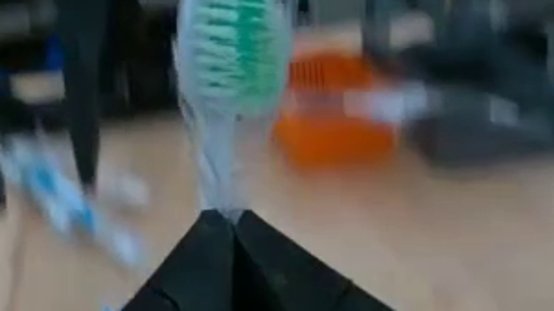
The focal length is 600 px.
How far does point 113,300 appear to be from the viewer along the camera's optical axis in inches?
16.73

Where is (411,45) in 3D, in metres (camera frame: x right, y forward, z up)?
(0.147, 0.705, 0.126)

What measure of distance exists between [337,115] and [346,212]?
8.9 centimetres

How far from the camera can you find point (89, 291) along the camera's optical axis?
1.417 ft

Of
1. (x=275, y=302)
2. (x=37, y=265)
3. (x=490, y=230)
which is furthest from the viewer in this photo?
(x=490, y=230)

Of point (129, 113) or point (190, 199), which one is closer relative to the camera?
point (190, 199)

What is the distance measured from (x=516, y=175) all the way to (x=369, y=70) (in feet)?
0.530

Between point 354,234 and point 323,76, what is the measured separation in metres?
0.237

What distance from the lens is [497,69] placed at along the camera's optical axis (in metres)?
0.657

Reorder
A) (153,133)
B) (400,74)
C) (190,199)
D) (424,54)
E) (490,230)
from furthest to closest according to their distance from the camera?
(424,54) > (153,133) > (400,74) > (190,199) > (490,230)

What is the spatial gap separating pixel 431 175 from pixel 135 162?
276 mm

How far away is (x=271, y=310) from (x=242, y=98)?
1.68 inches

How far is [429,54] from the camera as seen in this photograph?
2.325ft

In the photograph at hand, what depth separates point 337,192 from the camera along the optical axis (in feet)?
1.758

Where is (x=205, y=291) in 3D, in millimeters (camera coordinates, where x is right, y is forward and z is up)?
(-9, 72, -16)

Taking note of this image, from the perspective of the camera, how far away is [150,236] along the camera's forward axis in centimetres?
48.7

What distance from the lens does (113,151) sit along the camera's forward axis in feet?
1.987

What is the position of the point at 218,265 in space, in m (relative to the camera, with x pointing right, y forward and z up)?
(-0.008, 0.081, -0.015)

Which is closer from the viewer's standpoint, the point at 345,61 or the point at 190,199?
the point at 190,199

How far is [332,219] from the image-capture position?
0.503 metres

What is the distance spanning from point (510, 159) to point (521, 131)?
2.7 centimetres

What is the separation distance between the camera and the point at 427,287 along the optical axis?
1.442ft
